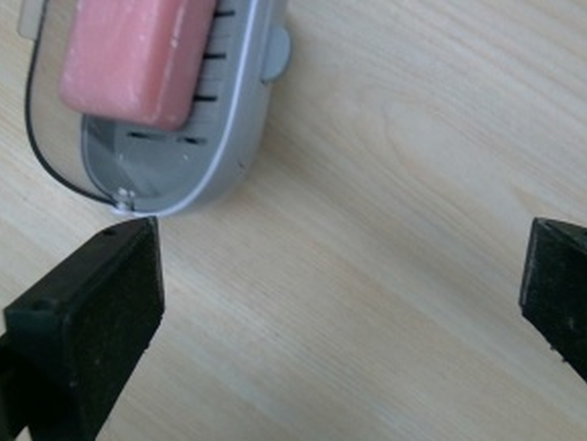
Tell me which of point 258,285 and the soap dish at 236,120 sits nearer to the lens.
The soap dish at 236,120, by the look of it.

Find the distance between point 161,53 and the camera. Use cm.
Around 15.6 cm.

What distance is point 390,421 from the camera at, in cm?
Point 390,421 sits about 20.3 cm away.

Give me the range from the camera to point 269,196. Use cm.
About 20.6 cm.

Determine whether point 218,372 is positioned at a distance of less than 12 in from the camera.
Yes.

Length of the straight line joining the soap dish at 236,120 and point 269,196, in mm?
The distance is about 61 mm.

